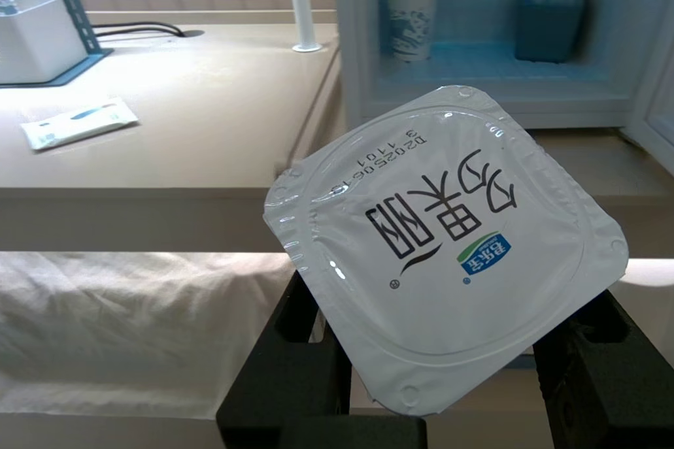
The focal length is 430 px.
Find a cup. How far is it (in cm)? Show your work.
Pixel: (406, 36)
Endpoints: (391, 30), (433, 30)
Size in pixels = 433 - 391 = 42 px
True size ~ 5.7 cm
Distance from the camera = focal length * true size / size in pixels = 430 * 5.7 / 42 = 58.4 cm
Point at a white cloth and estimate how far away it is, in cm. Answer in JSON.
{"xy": [121, 331], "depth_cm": 78.5}
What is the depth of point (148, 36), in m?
0.915
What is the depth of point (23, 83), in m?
0.697
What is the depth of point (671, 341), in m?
0.748
